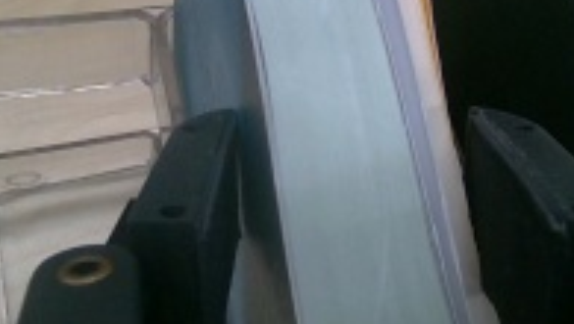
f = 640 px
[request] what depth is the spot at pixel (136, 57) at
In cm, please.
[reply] 20.8 centimetres
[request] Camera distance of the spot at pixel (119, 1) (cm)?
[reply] 33.7 centimetres
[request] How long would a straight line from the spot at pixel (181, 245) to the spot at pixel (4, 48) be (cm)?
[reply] 14.0 centimetres
